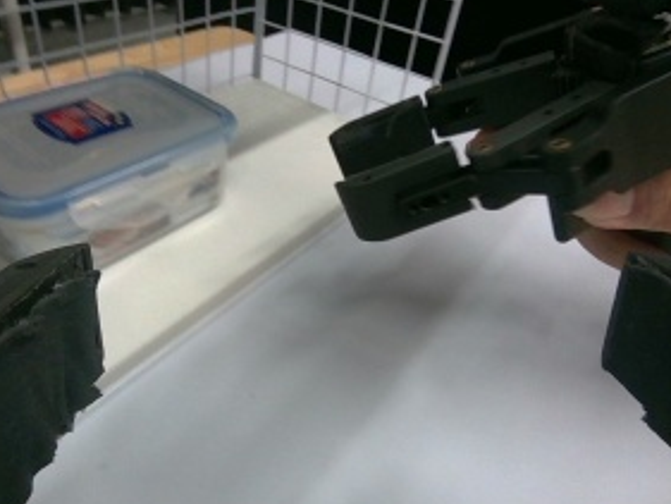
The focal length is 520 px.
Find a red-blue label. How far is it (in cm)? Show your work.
Location: (82, 120)
Opposite edges: (44, 132), (118, 110)
Apparent size = √((118 - 44)² + (132 - 110)²) = 77 px
Physical size ≈ 3.6 cm
Depth = focal length × physical size / apparent size = 520 × 3.6 / 77 = 24.3 cm
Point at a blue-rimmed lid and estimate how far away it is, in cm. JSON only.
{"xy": [41, 146], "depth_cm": 22.1}
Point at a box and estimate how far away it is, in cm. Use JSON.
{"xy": [87, 161], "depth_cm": 21.8}
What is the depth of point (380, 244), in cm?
30.5
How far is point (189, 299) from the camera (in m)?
0.236
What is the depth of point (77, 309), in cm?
7.8
